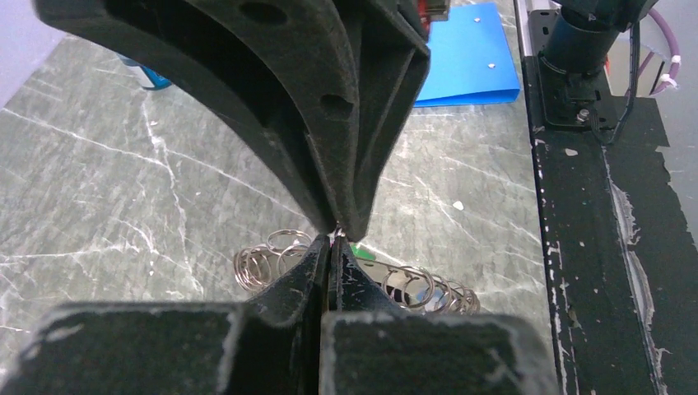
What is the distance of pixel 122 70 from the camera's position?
20.41 inches

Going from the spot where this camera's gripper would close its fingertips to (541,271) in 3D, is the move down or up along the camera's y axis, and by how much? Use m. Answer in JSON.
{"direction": "down", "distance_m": 0.044}

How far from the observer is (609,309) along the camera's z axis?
0.28 meters

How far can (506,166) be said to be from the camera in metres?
0.36

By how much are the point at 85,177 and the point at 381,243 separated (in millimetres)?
362

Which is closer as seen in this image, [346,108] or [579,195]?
[346,108]

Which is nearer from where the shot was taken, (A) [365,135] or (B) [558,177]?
(A) [365,135]

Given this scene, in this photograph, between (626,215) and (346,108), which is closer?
(346,108)

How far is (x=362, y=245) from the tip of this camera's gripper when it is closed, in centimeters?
18.7

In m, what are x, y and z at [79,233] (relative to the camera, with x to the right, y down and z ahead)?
(-0.290, 0.036, 0.380)

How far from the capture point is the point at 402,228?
33.8 centimetres

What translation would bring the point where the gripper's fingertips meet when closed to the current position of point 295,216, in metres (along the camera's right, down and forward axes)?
(-0.047, -0.001, 0.210)

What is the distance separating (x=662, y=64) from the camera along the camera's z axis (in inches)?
15.60

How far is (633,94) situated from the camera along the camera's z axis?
0.32 m

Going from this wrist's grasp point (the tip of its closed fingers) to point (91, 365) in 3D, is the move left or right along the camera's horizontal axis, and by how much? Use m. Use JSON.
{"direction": "left", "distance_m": 0.016}

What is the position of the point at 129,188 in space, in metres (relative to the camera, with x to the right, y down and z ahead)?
(-0.249, -0.012, 0.402)

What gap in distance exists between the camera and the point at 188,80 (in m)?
0.09

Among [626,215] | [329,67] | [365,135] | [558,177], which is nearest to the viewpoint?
[329,67]

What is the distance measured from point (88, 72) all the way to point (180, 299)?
419 mm

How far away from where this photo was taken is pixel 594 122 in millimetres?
359

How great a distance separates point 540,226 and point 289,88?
0.31 metres

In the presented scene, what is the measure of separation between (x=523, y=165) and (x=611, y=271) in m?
0.12

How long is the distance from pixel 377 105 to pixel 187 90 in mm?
58

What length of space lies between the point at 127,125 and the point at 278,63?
47.5 cm

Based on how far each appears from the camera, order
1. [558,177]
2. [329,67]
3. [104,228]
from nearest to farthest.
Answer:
[329,67] → [558,177] → [104,228]

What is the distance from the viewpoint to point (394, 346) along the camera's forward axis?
0.104 feet

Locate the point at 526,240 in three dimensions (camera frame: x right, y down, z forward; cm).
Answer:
(16.0, 3.7, 31.8)
